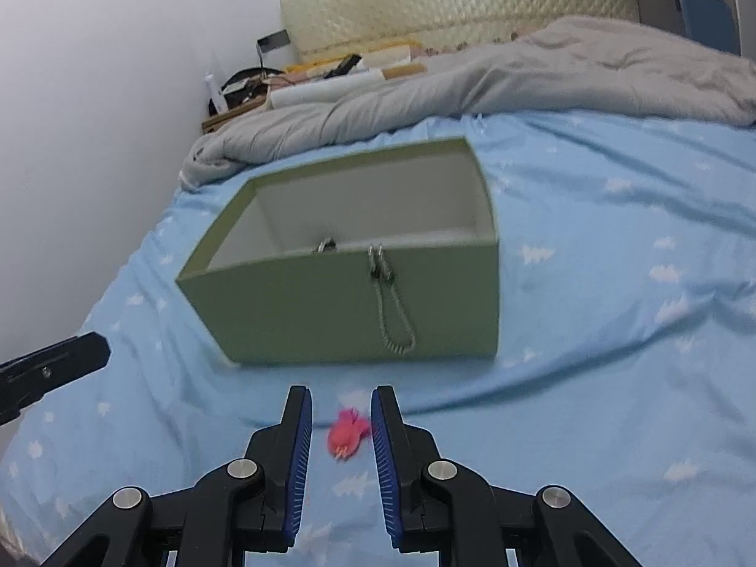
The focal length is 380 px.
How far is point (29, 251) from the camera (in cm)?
80.1
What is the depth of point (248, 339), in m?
0.310
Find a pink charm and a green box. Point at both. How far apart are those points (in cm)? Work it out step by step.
Pink charm: at (347, 432), depth ≈ 24.9 cm
Green box: at (275, 299), depth ≈ 27.4 cm
Difference in the image plane ≈ 10.5 cm
Depth difference = 27.4 - 24.9 = 2.5 cm
Total distance = sqrt(difference in the image plane^2 + depth difference^2) = sqrt(10.5^2 + 2.5^2) = 10.8 cm
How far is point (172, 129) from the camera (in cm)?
137.2
